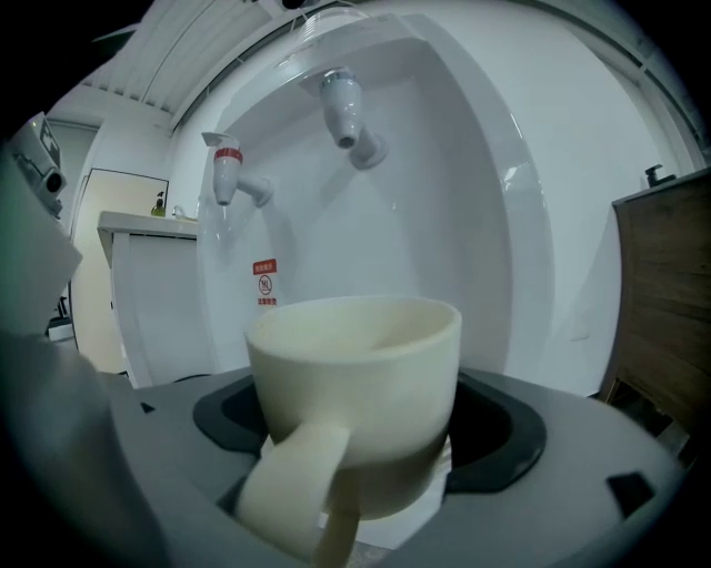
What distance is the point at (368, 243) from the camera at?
0.109 meters

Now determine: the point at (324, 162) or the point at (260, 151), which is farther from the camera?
the point at (260, 151)

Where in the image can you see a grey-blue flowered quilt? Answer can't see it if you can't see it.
can't see it

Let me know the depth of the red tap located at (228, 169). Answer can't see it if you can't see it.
0.098 meters

